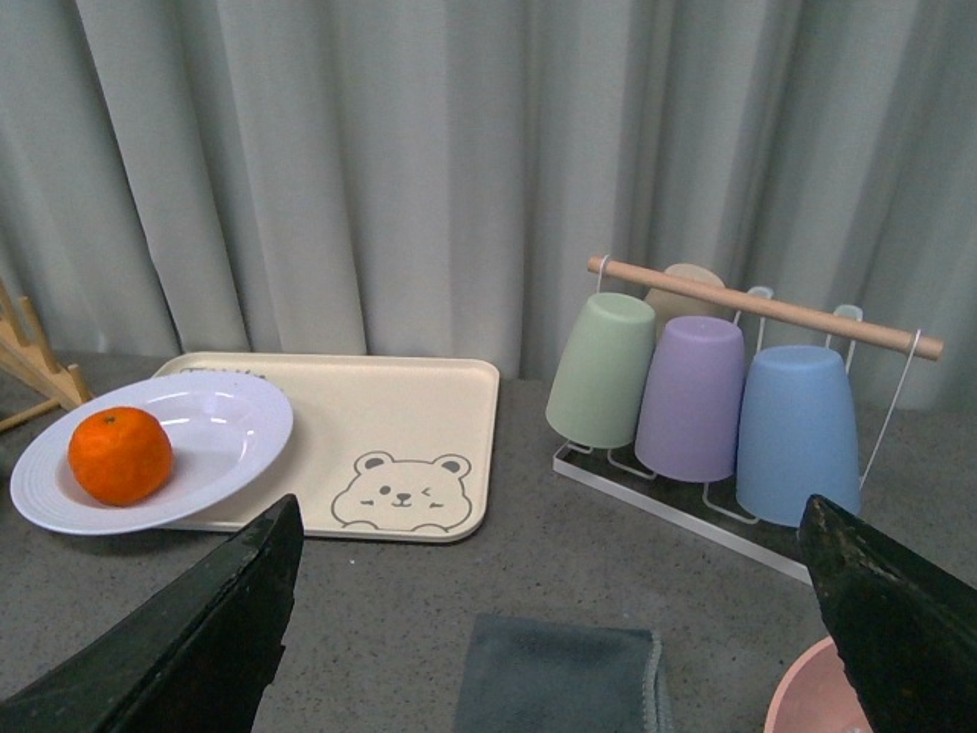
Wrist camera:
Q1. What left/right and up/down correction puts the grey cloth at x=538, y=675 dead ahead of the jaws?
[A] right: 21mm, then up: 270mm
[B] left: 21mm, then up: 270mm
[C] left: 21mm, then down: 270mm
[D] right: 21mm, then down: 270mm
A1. D

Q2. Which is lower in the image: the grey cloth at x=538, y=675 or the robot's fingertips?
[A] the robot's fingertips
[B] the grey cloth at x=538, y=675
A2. B

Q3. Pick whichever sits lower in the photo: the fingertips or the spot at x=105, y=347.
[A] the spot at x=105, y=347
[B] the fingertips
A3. B

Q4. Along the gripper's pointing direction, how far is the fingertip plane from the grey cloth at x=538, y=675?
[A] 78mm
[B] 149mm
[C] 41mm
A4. B

